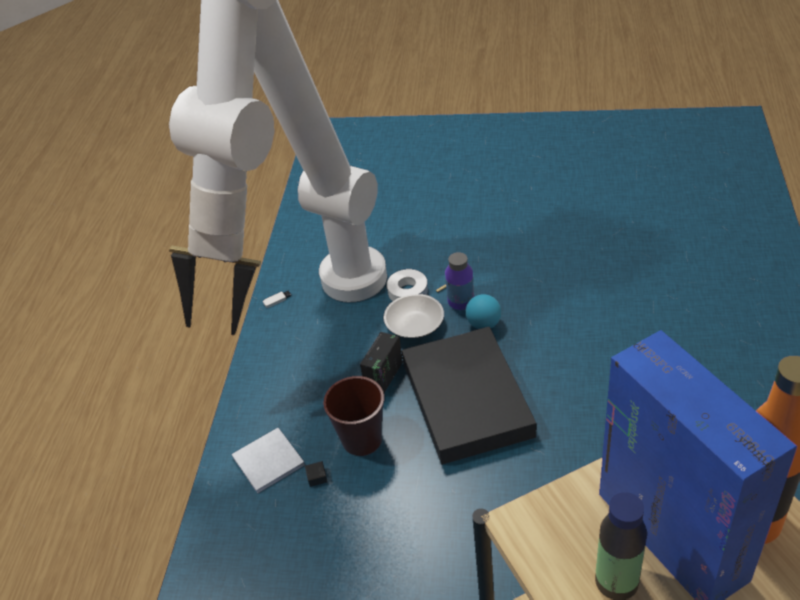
### quick check: the spot at (397, 279) or the cup at pixel (354, 407) closer to cam?
Options: the spot at (397, 279) | the cup at pixel (354, 407)
the cup at pixel (354, 407)

### Now find how far the cup at pixel (354, 407) is from the box at pixel (692, 465).
Options: 0.31 meters | 1.33 meters | 2.76 meters | 0.65 meters
0.65 meters

### How far is the box at pixel (692, 465) from where the picture was taken?
Options: 0.77 meters | 1.46 meters
0.77 meters

### Say the depth of the spot at (465, 425).
Options: 2.27 meters | 4.00 meters | 1.29 meters | 7.04 meters
1.29 meters

